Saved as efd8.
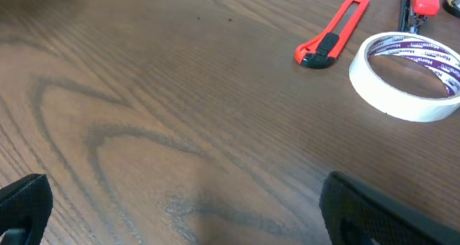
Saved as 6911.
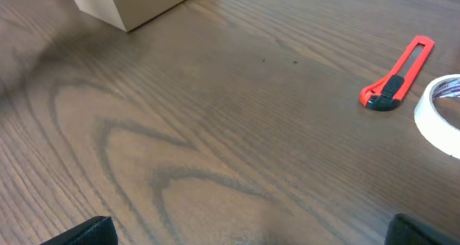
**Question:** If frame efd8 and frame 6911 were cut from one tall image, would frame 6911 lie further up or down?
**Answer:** Up.

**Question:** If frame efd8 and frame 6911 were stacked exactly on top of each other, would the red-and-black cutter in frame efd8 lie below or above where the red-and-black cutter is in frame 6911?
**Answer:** Above.

